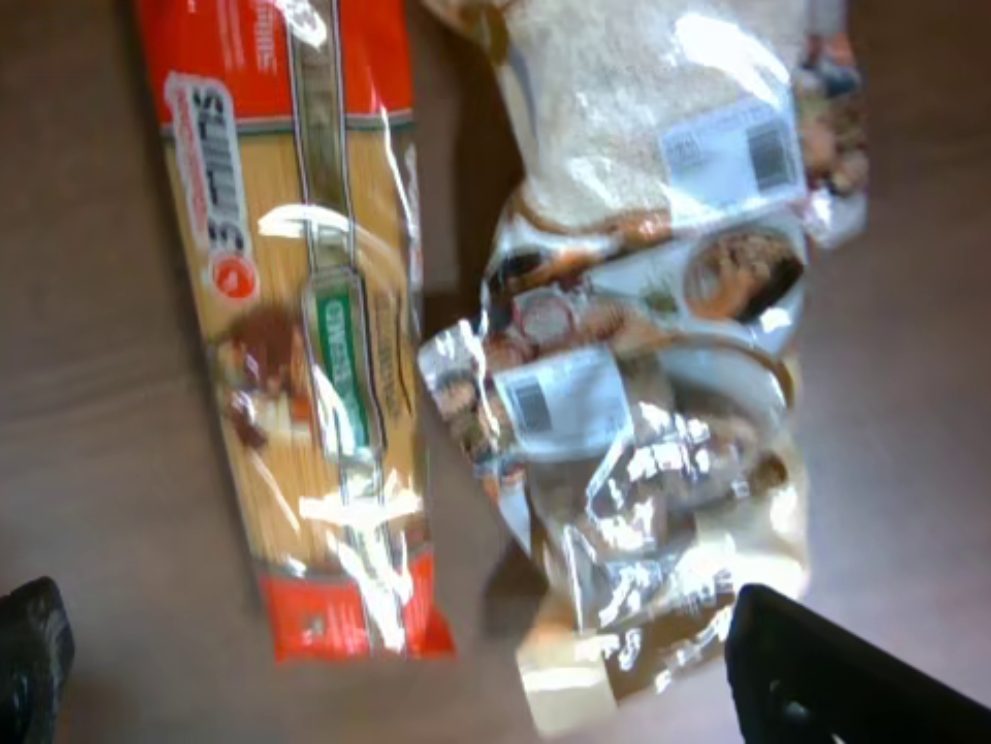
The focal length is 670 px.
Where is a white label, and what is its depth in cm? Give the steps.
Pixel: (564, 393)
Edge pixels: (513, 423), (624, 390)
Span in pixels = sqrt((624 - 513)**2 + (423 - 390)**2) = 116 px
Real span ~ 4.7 cm
Depth = focal length * real span / span in pixels = 670 * 4.7 / 116 = 27.1 cm
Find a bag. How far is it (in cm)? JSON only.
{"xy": [279, 75], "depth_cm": 21.0}
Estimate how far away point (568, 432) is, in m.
0.278
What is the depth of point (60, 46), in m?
0.237
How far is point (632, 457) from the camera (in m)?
0.280
